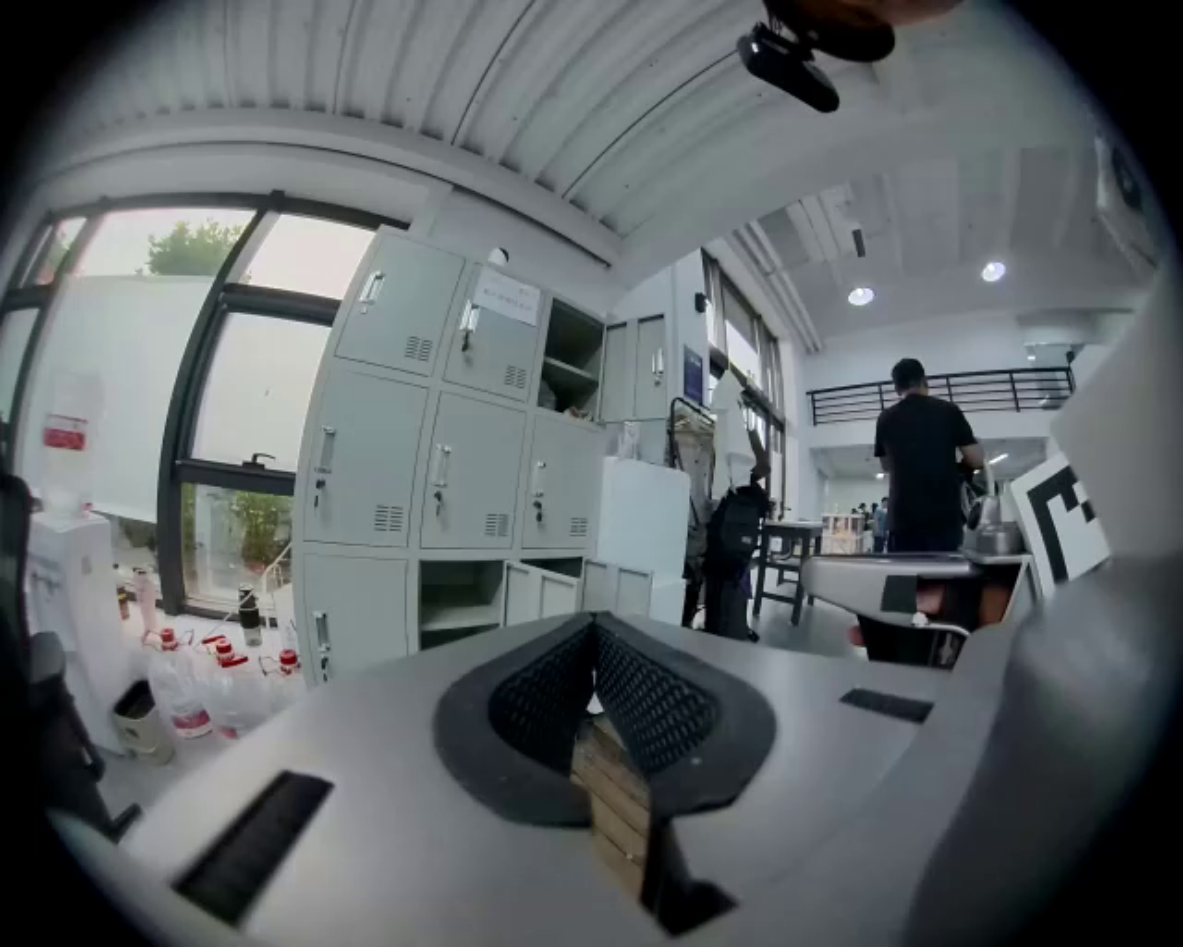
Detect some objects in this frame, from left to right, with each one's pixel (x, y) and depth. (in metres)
- grey metal locker: [366, 430]; 0.579 m
- grey metal locker: [398, 315]; 0.609 m
- grey metal locker: [470, 492]; 0.741 m
- grey metal locker: [490, 350]; 0.776 m
- white cabinet: [529, 592]; 0.750 m
- grey metal locker: [566, 459]; 0.933 m
- white cabinet: [618, 589]; 0.894 m
- grey metal locker: [620, 374]; 1.002 m
- white cabinet: [634, 383]; 0.965 m
- grey metal locker: [651, 394]; 0.928 m
- black backpack: [734, 526]; 1.459 m
- black table: [808, 533]; 1.808 m

